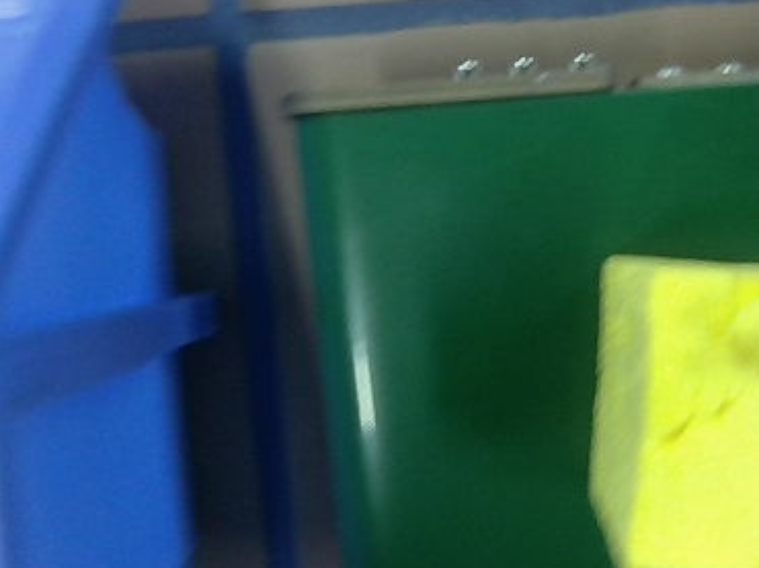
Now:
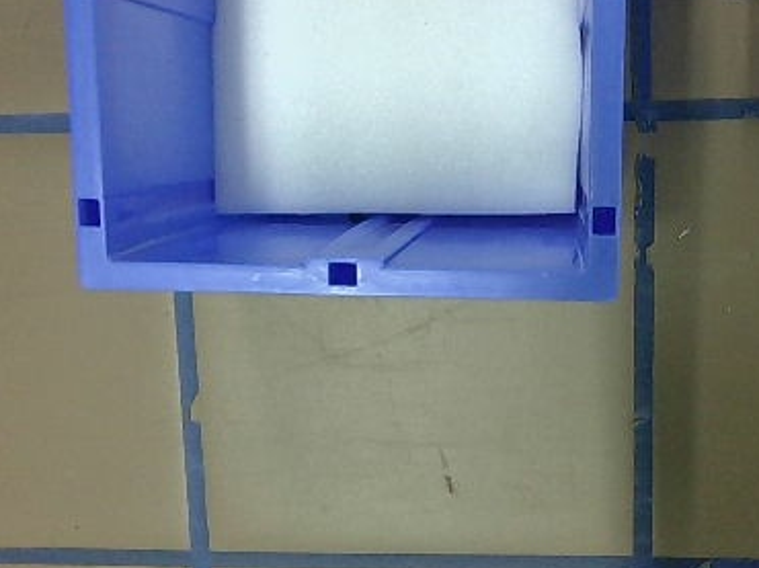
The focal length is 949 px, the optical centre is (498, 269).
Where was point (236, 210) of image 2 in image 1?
out of view
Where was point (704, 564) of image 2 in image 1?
out of view
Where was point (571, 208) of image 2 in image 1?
out of view
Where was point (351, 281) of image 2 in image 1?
out of view
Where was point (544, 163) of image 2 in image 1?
out of view
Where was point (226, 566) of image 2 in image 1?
out of view
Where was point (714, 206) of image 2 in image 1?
out of view
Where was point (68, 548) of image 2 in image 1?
out of view
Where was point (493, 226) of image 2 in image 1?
out of view
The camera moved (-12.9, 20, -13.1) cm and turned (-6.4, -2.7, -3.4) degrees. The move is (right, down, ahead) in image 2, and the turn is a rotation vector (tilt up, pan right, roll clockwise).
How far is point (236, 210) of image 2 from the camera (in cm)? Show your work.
Match in image 1: out of view, so can't triangulate
Estimated depth: about 45.4 cm
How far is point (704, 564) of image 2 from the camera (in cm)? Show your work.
Match in image 1: out of view, so can't triangulate
Estimated depth: about 49.9 cm
